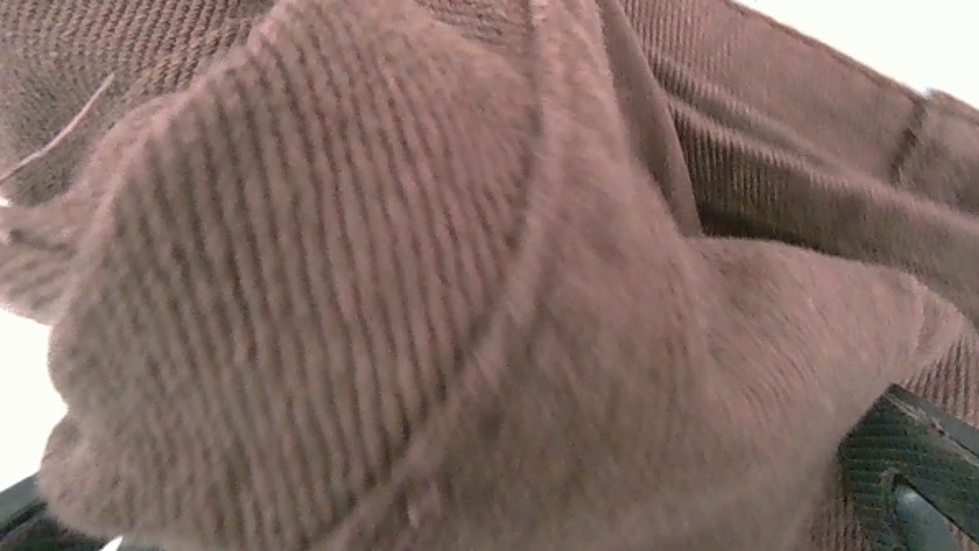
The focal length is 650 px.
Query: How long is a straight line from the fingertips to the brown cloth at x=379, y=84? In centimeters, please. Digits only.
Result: 5.9
